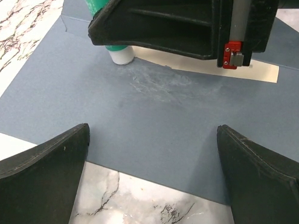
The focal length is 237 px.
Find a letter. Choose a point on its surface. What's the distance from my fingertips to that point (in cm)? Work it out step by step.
Where the fingertips would meet: pixel (152, 130), depth ≈ 14.9 cm
Letter: pixel (263, 72), depth ≈ 17.5 cm
Forward = object depth − fingertip depth = 17.5 − 14.9 = 2.6 cm
Right of the fingertips ≈ 8.2 cm
Down from the fingertips ≈ -4.0 cm
Total distance = √(forward² + right² + down²) = √(2.6² + 8.2² + (-4.0)²) = 9.5 cm
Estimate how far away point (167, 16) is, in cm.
12.4
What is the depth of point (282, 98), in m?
0.164
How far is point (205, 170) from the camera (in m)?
0.143
